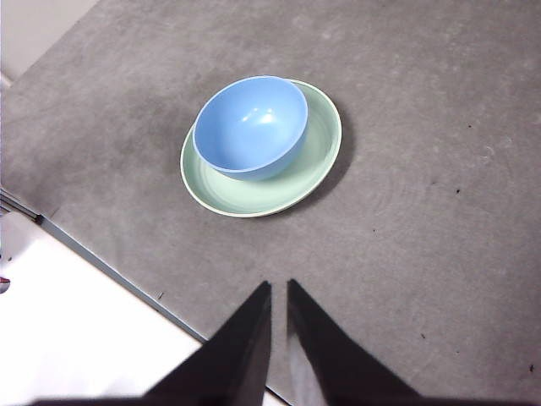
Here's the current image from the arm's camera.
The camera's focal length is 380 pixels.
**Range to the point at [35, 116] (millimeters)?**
It's 637 mm away.

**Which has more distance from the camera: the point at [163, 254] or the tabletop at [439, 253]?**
The point at [163, 254] is farther.

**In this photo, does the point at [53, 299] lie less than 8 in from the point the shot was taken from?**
No.

